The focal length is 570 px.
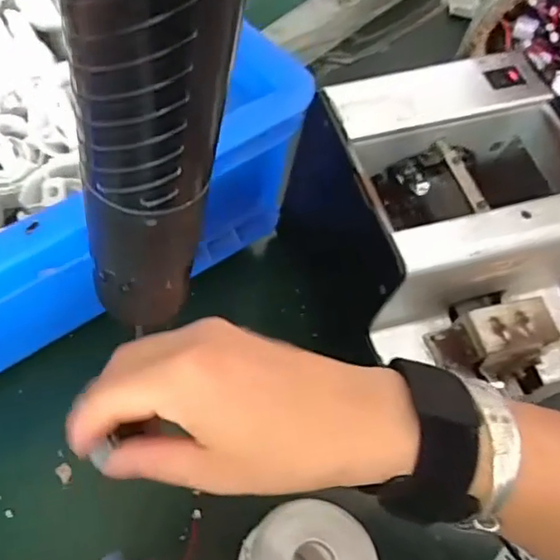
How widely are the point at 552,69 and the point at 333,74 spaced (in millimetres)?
175

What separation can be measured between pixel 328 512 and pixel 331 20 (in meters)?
0.436

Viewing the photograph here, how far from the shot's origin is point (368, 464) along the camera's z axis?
0.664 feet

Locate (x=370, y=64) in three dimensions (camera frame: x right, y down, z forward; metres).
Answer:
(0.076, -0.196, 0.573)

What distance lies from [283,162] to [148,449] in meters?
0.219

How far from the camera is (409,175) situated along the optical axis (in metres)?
0.384

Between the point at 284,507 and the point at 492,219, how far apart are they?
0.589 ft

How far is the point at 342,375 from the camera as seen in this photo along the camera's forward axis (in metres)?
0.222

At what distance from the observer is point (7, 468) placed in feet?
1.091

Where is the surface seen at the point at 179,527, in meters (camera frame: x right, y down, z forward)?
(-0.064, 0.155, 0.334)

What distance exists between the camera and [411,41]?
0.598m

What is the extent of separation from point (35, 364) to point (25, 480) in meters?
0.079

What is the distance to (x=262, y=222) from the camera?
1.345 ft

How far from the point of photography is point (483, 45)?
395 millimetres

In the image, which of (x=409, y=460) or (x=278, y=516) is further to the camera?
(x=278, y=516)

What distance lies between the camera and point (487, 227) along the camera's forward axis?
30.3 cm

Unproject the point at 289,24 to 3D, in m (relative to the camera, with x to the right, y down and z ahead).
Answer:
(0.001, -0.228, 0.550)

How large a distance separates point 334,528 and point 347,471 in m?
0.112

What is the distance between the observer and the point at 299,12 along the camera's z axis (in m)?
0.560
